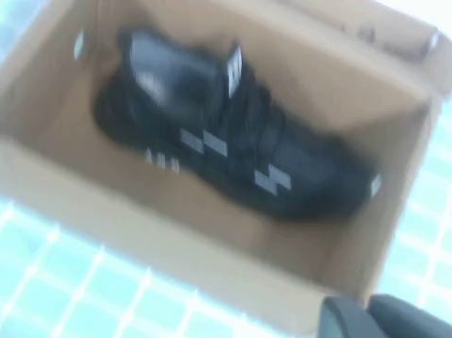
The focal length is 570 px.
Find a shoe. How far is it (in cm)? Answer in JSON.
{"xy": [194, 110], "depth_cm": 49.2}
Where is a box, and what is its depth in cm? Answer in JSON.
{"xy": [369, 83], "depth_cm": 47.9}
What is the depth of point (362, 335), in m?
0.097
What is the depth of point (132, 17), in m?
0.531
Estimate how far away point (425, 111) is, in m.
0.472
